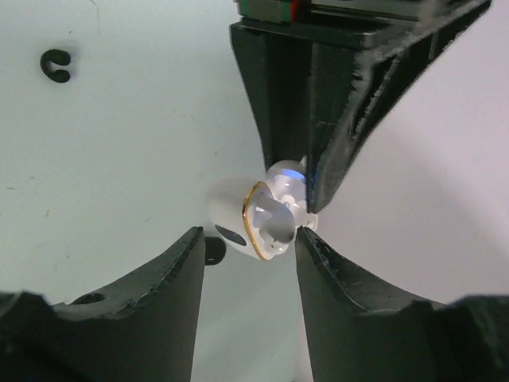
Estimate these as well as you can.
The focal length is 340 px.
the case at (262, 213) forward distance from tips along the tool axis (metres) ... 0.01
